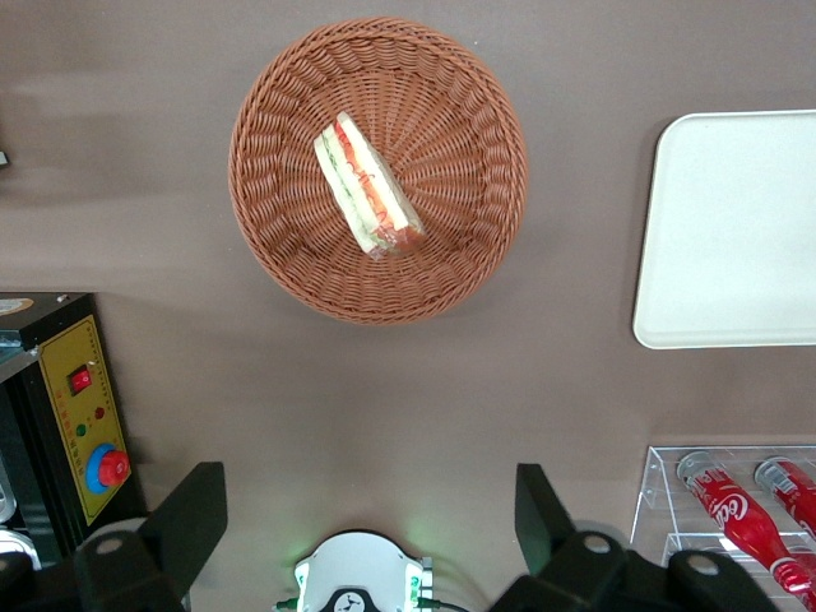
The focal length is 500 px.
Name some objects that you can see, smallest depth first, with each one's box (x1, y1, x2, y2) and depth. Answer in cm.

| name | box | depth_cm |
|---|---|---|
| wrapped sandwich | [314, 112, 426, 259] | 43.5 |
| round wicker basket | [229, 18, 528, 324] | 50.1 |
| black and yellow machine | [0, 292, 147, 566] | 53.9 |
| red soda bottle | [677, 451, 811, 595] | 54.1 |
| white rectangular tray | [634, 111, 816, 349] | 56.0 |
| clear plastic bin | [630, 445, 816, 612] | 69.7 |

